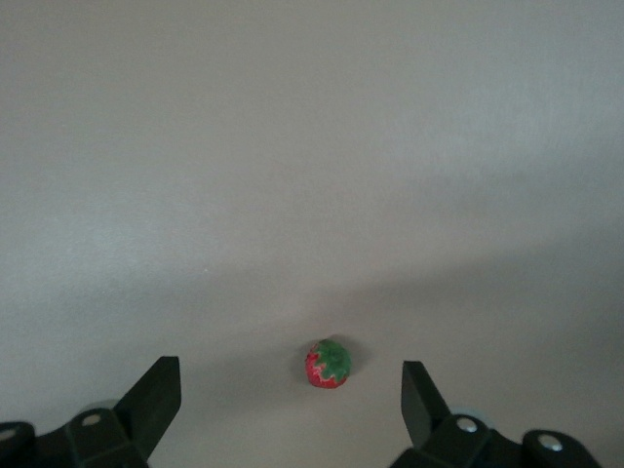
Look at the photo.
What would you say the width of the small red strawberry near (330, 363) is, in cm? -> Close to 3.1 centimetres.
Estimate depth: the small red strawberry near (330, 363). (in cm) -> The small red strawberry near (330, 363) sits about 24.9 centimetres away.
